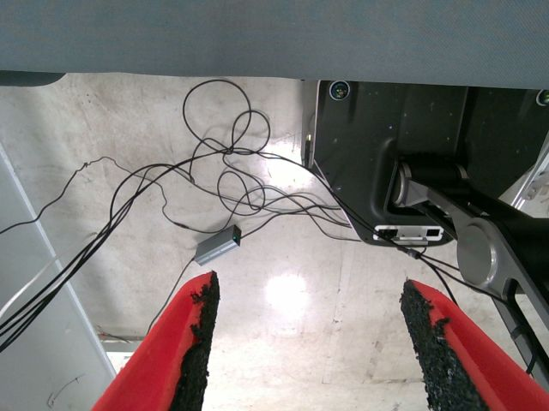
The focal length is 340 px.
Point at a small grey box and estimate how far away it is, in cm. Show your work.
Pixel: (226, 240)
Edge pixels: (195, 256), (240, 232)
Span in pixels = √((240 - 195)² + (256 - 232)²) = 51 px
Real span ≈ 21.7 cm
Depth = focal length × real span / span in pixels = 340 × 21.7 / 51 = 144.7 cm
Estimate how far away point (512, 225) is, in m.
0.499
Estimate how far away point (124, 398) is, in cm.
6.0
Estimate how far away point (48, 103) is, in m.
1.088
